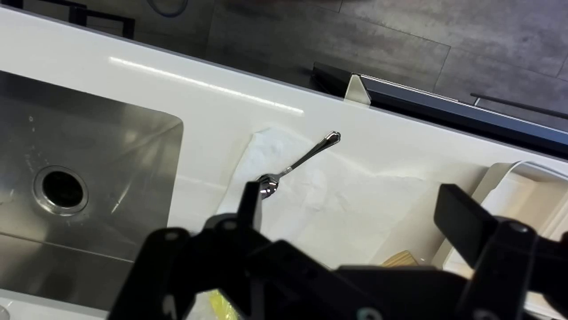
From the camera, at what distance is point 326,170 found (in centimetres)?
50.6

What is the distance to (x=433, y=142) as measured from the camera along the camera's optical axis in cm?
49.0

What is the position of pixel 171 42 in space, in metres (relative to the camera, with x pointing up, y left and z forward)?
(0.484, 0.466, 1.327)

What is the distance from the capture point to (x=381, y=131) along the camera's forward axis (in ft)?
1.596

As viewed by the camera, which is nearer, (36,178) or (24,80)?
(24,80)

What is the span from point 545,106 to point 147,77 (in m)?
1.583

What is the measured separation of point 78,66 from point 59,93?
2.55 inches

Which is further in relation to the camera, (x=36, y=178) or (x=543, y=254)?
(x=36, y=178)

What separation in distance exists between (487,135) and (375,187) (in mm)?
196

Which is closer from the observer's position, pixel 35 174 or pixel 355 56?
pixel 35 174

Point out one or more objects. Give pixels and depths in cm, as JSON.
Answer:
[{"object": "white napkin", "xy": [328, 209], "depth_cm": 52.7}]

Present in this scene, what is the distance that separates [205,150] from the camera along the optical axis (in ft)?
1.641

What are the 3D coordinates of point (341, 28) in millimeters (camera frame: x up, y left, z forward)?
(531, -218, 1300)

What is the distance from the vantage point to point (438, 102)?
501 mm

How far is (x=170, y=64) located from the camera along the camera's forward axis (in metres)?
0.462

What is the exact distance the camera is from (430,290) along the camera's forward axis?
8.8cm

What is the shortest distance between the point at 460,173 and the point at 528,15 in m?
1.177

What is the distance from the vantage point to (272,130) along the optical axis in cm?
48.6
